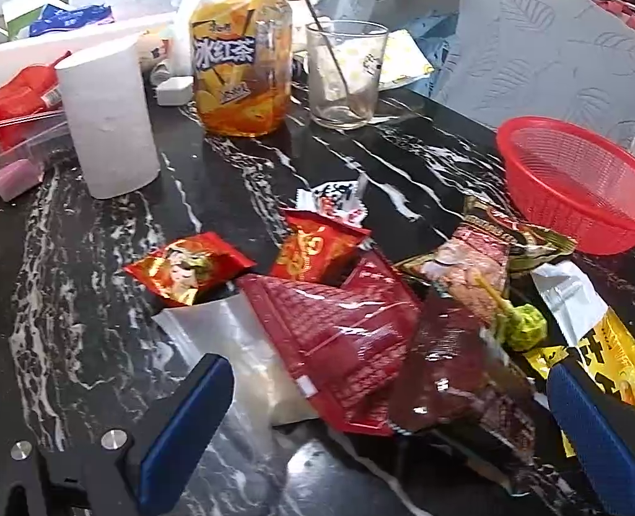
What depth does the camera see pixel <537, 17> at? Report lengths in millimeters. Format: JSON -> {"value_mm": 501}
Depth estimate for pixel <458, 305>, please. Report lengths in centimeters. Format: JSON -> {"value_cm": 14.7}
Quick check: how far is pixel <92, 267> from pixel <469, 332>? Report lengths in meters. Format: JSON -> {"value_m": 0.257}
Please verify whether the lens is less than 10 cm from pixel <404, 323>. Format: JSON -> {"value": false}
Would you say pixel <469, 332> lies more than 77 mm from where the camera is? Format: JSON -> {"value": true}
